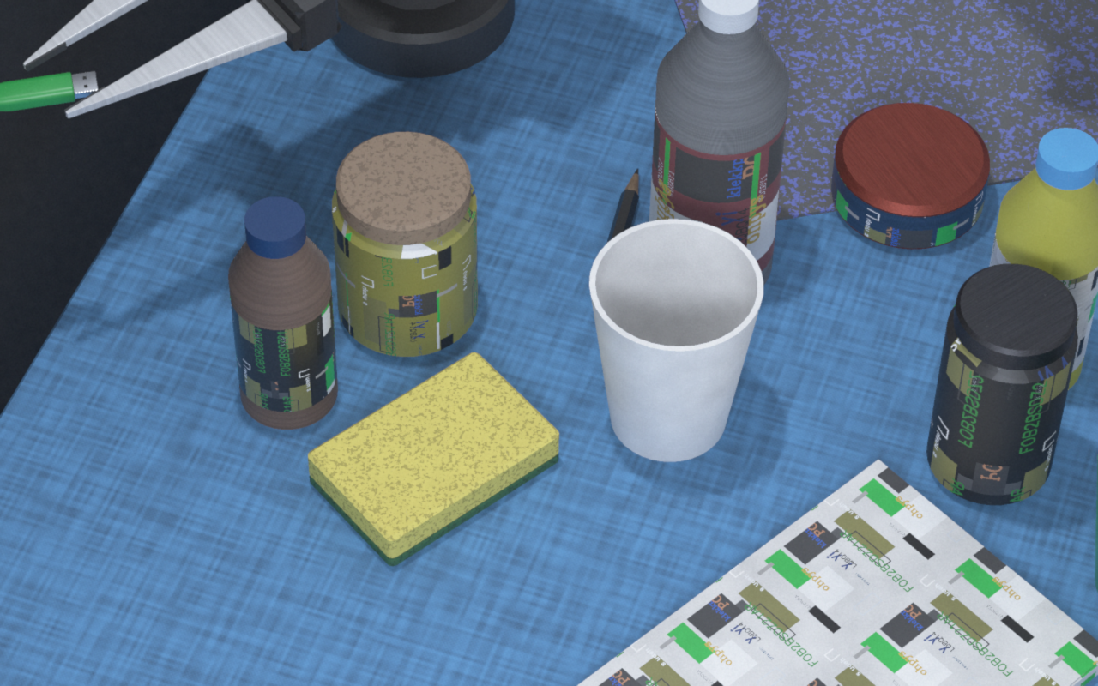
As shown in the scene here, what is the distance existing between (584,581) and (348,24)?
1.277 ft

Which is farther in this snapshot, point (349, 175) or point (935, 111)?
point (935, 111)

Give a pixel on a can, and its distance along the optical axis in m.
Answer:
(910, 176), 1.748 m

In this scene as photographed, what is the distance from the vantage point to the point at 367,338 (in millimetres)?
1701

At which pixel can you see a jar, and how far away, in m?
[1003,384], 1.570 m

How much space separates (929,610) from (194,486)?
38.1 cm

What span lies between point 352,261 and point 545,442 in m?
0.137

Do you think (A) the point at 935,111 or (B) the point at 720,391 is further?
(A) the point at 935,111

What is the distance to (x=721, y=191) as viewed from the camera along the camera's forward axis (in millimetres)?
1665

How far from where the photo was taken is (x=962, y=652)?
5.186 feet

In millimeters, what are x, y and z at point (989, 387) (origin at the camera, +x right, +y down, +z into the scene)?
(216, 22, 1575)

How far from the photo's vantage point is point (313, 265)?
1609 mm

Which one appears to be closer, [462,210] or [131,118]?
[462,210]

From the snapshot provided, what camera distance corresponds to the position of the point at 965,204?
5.712 ft

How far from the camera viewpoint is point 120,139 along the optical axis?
1974mm

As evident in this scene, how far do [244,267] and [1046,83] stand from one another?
0.510 meters

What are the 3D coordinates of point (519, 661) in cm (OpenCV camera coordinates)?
(-1.5, 15.7, 158.8)

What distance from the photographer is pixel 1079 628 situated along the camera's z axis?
1.591 m

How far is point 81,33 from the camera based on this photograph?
1611 mm
